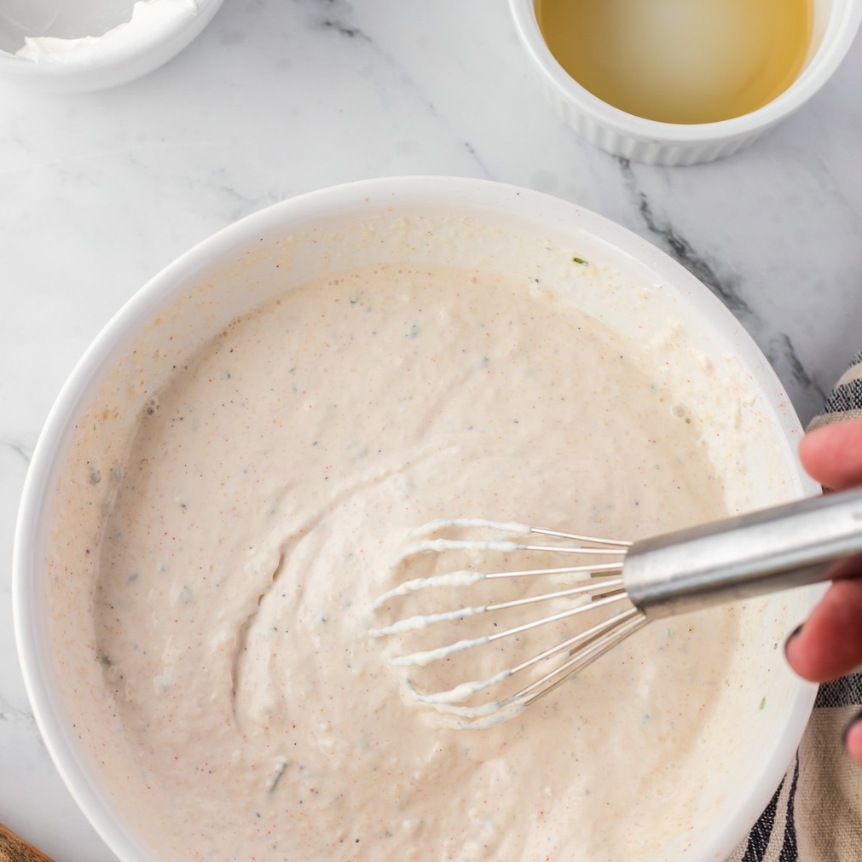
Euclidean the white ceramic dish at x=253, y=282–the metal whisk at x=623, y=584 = 5.7 inches
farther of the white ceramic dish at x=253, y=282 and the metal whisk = the white ceramic dish
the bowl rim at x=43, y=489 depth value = 17.4 inches
